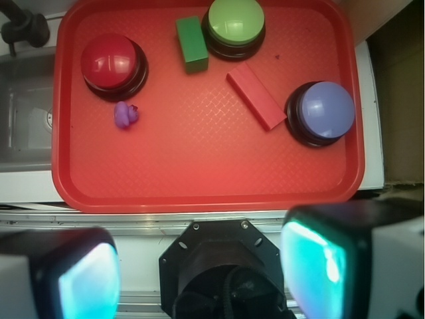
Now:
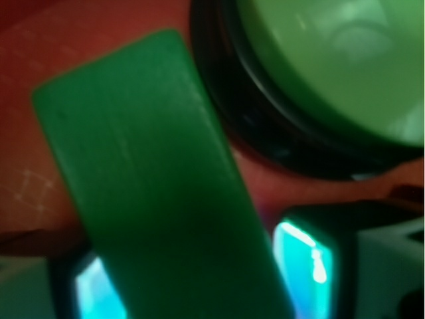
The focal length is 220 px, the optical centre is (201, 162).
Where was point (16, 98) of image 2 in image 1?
[162, 23]
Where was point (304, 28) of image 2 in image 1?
[215, 20]
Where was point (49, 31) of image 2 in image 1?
[174, 12]
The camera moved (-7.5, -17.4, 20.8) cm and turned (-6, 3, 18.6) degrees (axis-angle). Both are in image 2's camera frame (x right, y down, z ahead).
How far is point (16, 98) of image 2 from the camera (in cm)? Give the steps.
Same point in image 1: (162, 23)
Lens distortion: too large to triangulate
Depth by eye: about 6.4 cm
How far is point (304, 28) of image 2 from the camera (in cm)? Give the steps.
Same point in image 1: (215, 20)
Lens distortion: too large to triangulate
Depth by eye: about 3.6 cm
